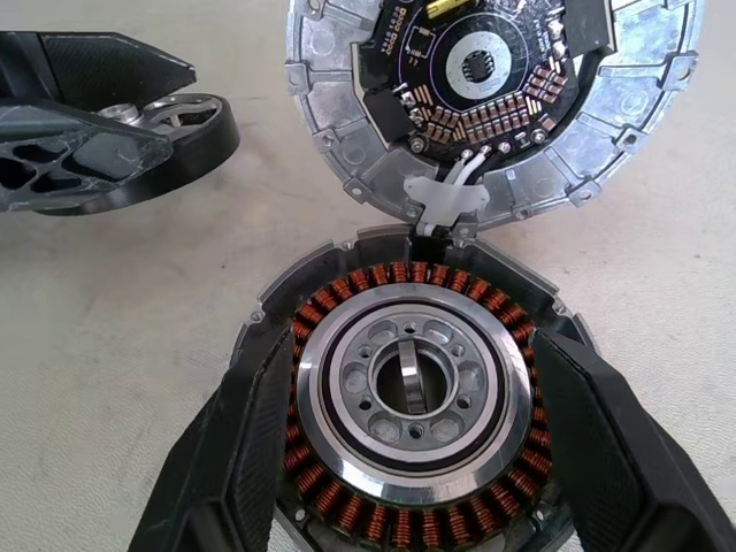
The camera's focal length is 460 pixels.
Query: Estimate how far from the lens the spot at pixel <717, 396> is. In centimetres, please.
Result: 10.9
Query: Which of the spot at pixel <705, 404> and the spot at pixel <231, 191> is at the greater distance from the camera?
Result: spot at pixel <231, 191>
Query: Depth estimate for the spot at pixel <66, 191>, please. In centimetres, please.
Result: 10.2
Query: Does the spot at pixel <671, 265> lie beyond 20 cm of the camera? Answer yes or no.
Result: No.
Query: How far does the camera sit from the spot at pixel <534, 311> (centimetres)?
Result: 11.2
